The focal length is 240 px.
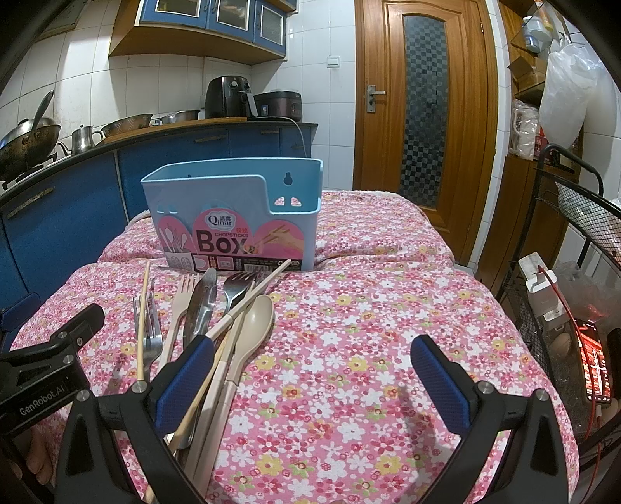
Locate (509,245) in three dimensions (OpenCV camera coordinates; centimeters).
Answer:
(91.9, -11.1, 82.0)

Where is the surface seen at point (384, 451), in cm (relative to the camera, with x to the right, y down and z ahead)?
(3.9, 9.7, 9.5)

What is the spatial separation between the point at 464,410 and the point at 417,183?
1.470m

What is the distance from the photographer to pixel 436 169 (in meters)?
1.179

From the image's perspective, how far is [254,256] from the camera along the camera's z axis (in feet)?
0.790

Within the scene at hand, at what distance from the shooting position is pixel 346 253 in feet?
0.993

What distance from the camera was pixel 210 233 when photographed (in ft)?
0.719

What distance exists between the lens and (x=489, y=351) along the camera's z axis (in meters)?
0.140

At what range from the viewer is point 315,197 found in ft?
0.807

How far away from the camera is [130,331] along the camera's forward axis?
0.528 ft

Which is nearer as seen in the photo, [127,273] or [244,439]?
[244,439]

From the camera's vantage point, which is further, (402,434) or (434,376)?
(402,434)

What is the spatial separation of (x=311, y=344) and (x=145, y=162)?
0.710 metres

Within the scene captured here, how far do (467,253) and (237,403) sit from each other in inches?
63.61

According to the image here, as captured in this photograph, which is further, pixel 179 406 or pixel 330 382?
pixel 330 382

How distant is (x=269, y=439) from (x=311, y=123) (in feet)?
5.142

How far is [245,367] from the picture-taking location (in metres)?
0.147

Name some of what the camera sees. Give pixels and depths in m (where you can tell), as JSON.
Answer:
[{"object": "black wire rack", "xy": [585, 194]}, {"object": "wooden door", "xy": [422, 116], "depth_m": 1.047}, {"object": "smartphone", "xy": [594, 368]}, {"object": "beige spoon", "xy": [252, 321], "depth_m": 0.175}, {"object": "beige fork", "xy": [181, 299], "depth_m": 0.202}, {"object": "metal knife", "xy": [201, 306], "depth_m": 0.193}]
